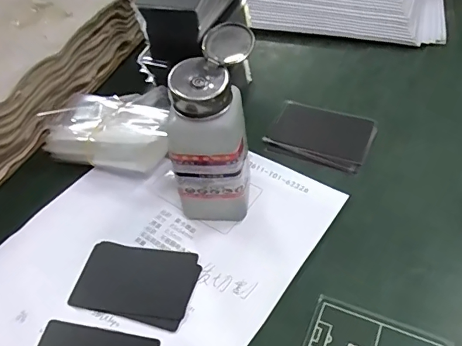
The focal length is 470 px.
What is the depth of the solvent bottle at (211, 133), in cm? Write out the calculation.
Opposite edges: (216, 25), (209, 219)
Actual size ≈ 14.5 cm
Size in pixels = √((216 - 209)² + (219 - 25)²) = 194 px
Depth = focal length × actual size / size in pixels = 470 × 14.5 / 194 = 35.1 cm
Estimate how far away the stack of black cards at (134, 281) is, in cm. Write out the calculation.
Opposite edges: (83, 268), (191, 296)
Actual size ≈ 8.4 cm
Size in pixels = √((191 - 83)² + (296 - 268)²) = 112 px
Depth = focal length × actual size / size in pixels = 470 × 8.4 / 112 = 35.2 cm
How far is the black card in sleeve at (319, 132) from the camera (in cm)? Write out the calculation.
Opposite edges: (274, 119), (368, 151)
Actual size ≈ 9.3 cm
Size in pixels = √((368 - 274)² + (151 - 119)²) = 99 px
Depth = focal length × actual size / size in pixels = 470 × 9.3 / 99 = 44.2 cm
